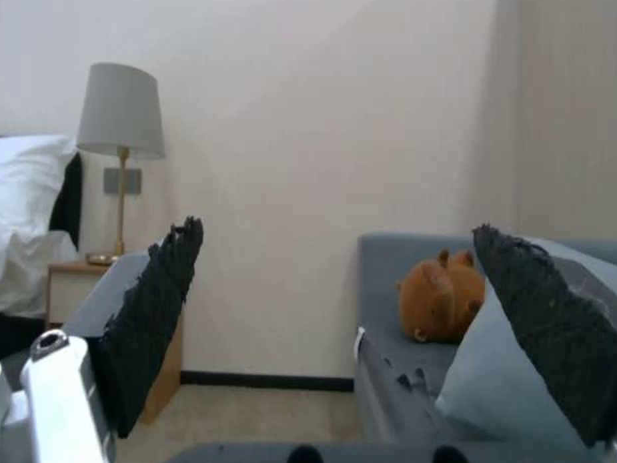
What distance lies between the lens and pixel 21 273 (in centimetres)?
106.3

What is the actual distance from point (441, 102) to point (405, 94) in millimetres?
180

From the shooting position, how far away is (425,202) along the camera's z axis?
1.590 meters

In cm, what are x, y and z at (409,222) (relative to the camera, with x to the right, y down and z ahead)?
(49.4, -3.3, 158.9)

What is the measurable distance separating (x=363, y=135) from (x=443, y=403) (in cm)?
119.8

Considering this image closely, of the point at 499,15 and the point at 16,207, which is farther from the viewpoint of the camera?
the point at 499,15

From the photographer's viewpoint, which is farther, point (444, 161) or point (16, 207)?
point (444, 161)

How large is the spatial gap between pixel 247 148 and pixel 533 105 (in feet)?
4.396

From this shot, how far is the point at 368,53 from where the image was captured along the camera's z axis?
1593mm

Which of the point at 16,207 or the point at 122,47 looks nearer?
the point at 16,207

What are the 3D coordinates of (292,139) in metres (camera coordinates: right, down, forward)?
(-0.078, -0.338, 1.590)

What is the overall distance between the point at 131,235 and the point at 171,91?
561 mm

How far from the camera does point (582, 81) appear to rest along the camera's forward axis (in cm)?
123.0

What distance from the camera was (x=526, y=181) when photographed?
152.1 cm

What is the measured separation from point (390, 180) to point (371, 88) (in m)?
0.350

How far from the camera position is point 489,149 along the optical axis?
1.593 meters

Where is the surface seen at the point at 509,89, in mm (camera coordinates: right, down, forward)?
(993, -527, 1599)

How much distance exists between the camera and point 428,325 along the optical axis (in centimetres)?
107.6

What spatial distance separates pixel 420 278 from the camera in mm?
1111

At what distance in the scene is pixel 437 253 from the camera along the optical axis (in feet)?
4.681

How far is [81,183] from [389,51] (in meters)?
1.570
